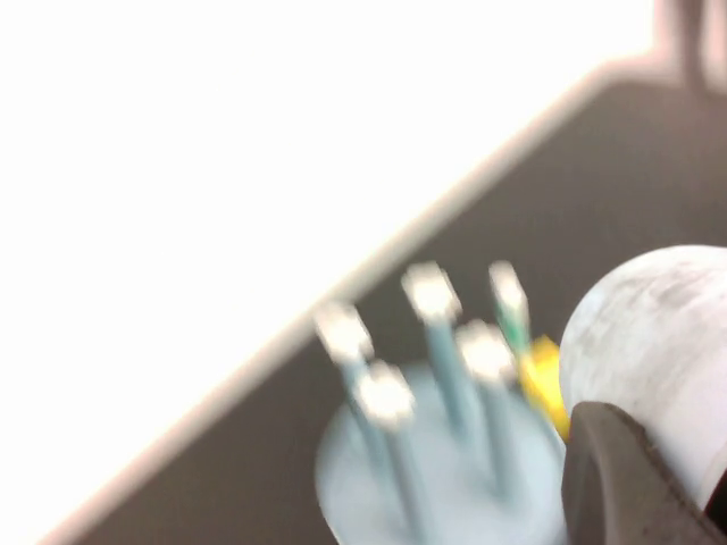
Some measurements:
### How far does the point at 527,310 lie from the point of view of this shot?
Roughly 65.5 centimetres.

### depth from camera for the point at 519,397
Roughly 57.1 centimetres.

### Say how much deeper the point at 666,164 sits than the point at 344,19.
Roughly 18.8 centimetres.

